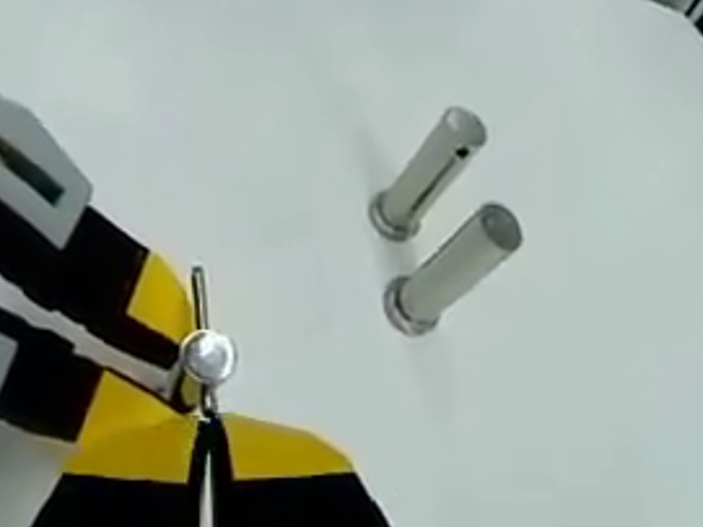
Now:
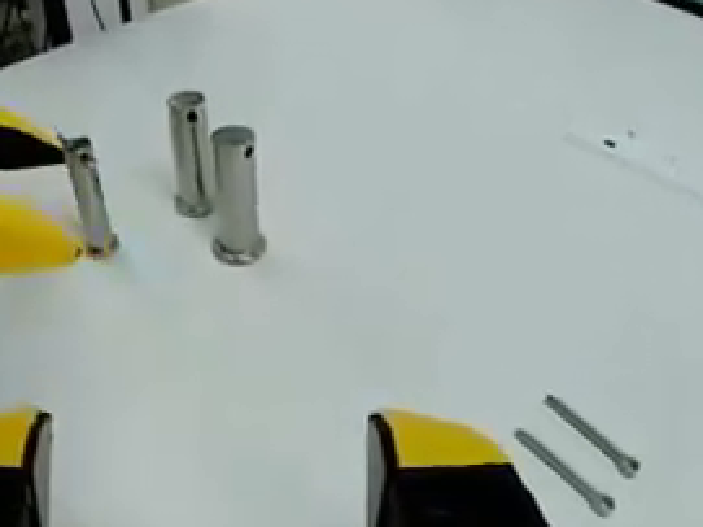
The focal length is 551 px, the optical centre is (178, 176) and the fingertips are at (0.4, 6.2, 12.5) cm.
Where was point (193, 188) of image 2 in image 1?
[406, 204]
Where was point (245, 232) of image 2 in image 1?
[430, 305]
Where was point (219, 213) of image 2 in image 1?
[420, 262]
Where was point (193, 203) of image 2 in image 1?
[392, 218]
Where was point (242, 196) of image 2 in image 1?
[461, 280]
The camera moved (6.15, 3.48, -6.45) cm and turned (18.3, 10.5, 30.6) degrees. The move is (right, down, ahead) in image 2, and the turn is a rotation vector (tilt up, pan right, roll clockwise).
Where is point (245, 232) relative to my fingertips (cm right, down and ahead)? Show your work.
Same point in image 1: (430, 305)
Lens distortion: too large to triangulate
Estimated depth ≈ 25.5 cm
Right of the camera = (x - centre x) * depth / focal length = (245 - 178) * 25.5 / 551 = 3.1 cm
Down from the camera = (y - centre y) * depth / focal length = (232 - 176) * 25.5 / 551 = 2.6 cm
From the fingertips = (right, down, depth) - fingertips = (3.1, 2.6, 25.5) - (0.4, 6.2, 12.5) = (2.7, -3.6, 13.0) cm
Would closing now pinch that exact spot? no
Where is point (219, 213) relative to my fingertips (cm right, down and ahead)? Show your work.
Same point in image 1: (420, 262)
Lens distortion: too large to triangulate
Estimated depth ≈ 25.4 cm
Right of the camera = (x - centre x) * depth / focal length = (219 - 178) * 25.4 / 551 = 1.9 cm
Down from the camera = (y - centre y) * depth / focal length = (213 - 176) * 25.4 / 551 = 1.7 cm
From the fingertips = (right, down, depth) - fingertips = (1.9, 1.7, 25.4) - (0.4, 6.2, 12.5) = (1.5, -4.5, 12.9) cm
Would closing now pinch that exact spot? no
